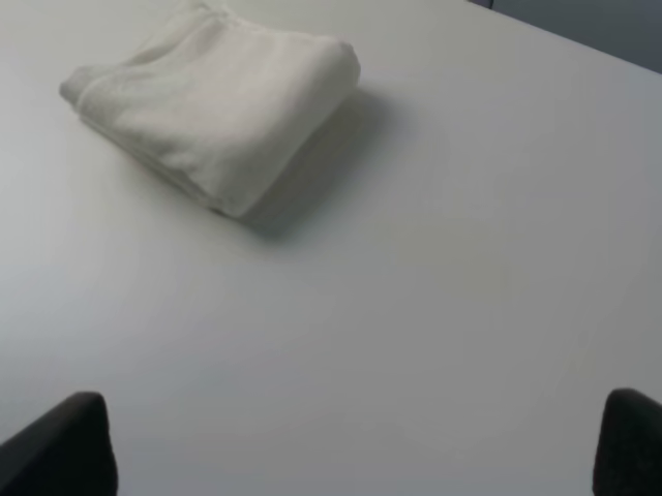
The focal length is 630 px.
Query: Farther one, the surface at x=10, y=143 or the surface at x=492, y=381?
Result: surface at x=10, y=143
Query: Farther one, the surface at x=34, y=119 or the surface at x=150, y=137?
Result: surface at x=34, y=119
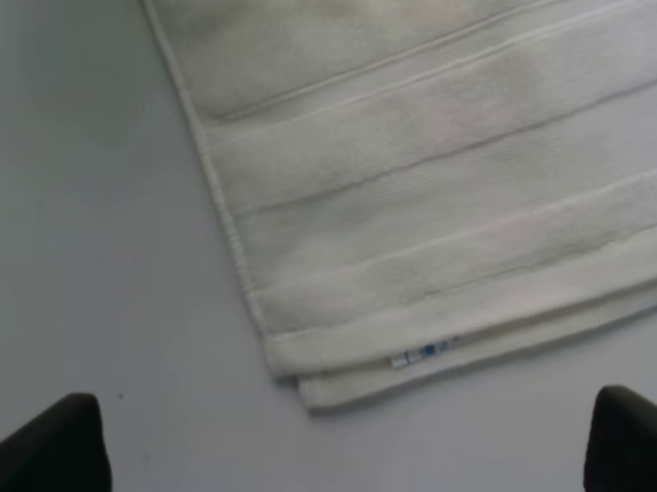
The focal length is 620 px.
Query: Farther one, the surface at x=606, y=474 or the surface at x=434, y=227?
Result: surface at x=434, y=227
